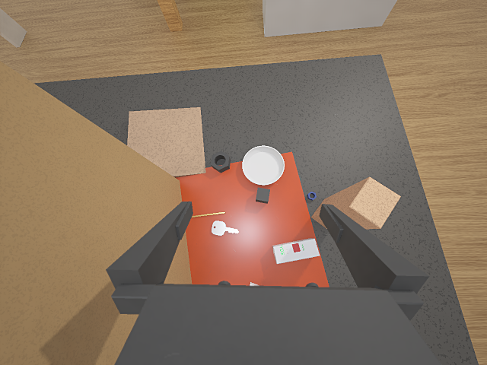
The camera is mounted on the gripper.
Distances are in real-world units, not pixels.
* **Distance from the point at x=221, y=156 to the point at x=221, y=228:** 5.1 in
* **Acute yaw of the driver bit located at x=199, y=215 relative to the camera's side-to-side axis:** 7°
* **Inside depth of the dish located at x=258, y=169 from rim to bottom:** 0.4 in
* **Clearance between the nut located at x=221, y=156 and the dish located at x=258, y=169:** 0.9 in
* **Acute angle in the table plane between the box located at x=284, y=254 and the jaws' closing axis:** 12°
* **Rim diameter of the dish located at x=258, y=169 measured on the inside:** 2.8 in
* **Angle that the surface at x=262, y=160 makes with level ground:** 0°
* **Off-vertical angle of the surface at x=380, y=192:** 90°
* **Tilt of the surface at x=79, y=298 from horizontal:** 90°
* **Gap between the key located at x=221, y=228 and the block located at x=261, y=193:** 2.2 in
